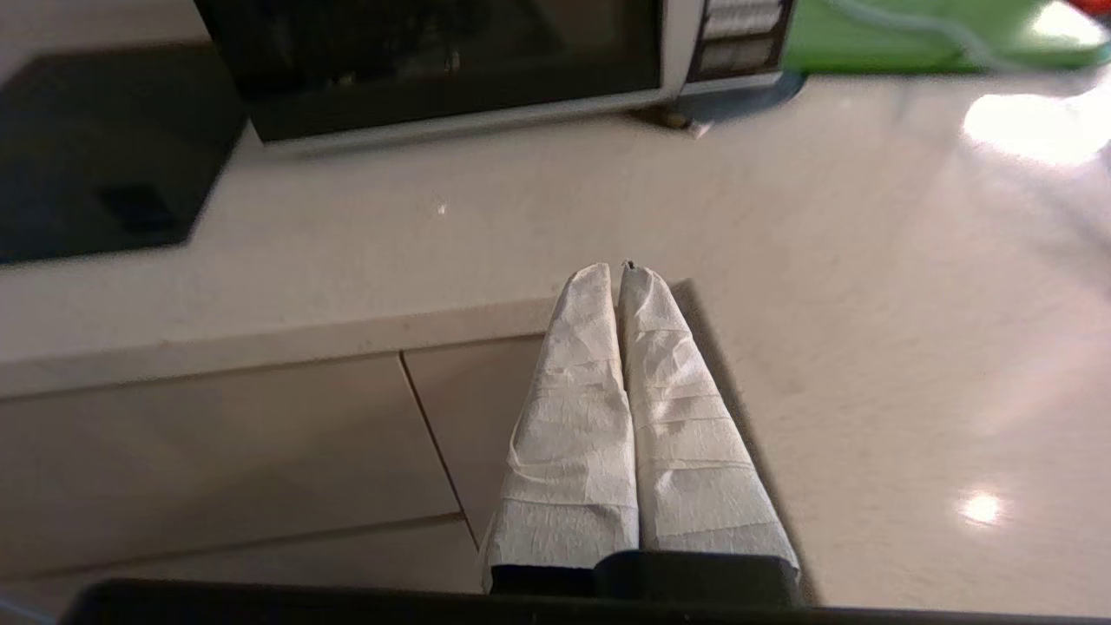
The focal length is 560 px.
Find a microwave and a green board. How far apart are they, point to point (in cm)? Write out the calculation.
Microwave: pixel (357, 70), depth ≈ 46.5 cm
Green board: pixel (1039, 33), depth ≈ 56.8 cm
Difference in the image plane ≈ 66.5 cm
Depth difference = 56.8 - 46.5 = 10.3 cm
Straight-line distance = √(difference in the image plane² + depth difference²) = √(66.5² + 10.3²) = 67.3 cm
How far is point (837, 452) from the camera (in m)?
0.31
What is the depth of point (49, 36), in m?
0.74
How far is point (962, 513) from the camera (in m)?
0.28
